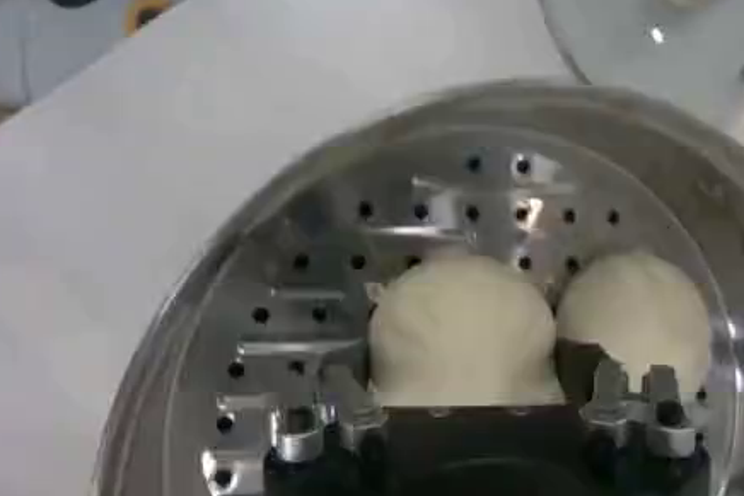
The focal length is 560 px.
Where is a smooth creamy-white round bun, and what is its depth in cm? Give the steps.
Location: (630, 309)
Opposite edges: (580, 275), (708, 365)
Apparent size = sqrt((708 - 580)^2 + (365 - 275)^2) = 156 px
Physical size ≈ 6.5 cm
Distance = focal length * physical size / apparent size = 560 * 6.5 / 156 = 23.3 cm
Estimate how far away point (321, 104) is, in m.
0.386
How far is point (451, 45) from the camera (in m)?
0.408
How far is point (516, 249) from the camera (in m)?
0.263
